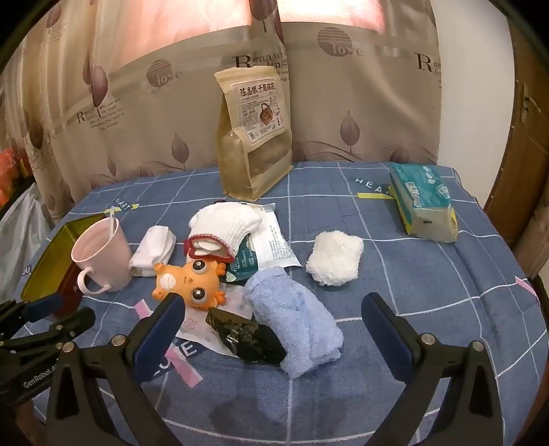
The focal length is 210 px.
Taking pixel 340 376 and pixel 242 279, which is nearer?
pixel 340 376

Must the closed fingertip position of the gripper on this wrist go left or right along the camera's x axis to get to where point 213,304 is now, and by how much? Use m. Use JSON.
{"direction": "left", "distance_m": 0.064}

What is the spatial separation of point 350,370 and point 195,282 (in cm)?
17.7

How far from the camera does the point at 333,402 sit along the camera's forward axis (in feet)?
0.451

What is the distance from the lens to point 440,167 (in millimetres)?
451

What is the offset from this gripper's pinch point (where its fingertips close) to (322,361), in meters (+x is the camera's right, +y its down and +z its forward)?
(0.041, 0.074, 0.026)

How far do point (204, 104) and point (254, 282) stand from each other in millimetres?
456

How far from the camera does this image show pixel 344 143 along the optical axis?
48.3 cm

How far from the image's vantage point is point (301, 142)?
19.23 inches

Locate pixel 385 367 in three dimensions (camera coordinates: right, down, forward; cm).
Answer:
(11.0, 13.1, 15.4)

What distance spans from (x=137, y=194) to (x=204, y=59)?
38.2cm

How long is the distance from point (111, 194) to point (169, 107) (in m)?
0.319

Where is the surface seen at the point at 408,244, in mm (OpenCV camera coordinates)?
(209, 17, 277)

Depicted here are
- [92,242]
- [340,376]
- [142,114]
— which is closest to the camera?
[340,376]

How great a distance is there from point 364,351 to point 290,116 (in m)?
0.478

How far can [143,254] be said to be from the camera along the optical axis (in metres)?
0.263

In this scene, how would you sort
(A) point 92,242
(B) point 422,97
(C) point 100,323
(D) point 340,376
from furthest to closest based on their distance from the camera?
(B) point 422,97, (A) point 92,242, (C) point 100,323, (D) point 340,376

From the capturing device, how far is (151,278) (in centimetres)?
26.5

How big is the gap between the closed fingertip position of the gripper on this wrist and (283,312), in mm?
56

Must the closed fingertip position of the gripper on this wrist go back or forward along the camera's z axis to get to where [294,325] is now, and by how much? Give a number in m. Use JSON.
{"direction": "forward", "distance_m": 0.035}

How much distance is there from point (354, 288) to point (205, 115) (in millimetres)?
496

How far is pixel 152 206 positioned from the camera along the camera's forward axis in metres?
0.417

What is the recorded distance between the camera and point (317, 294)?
0.233 metres

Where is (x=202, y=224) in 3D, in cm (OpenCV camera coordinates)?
(-8.4, -1.0, 24.4)

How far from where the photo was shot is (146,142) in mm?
489

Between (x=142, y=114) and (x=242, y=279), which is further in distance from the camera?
(x=142, y=114)
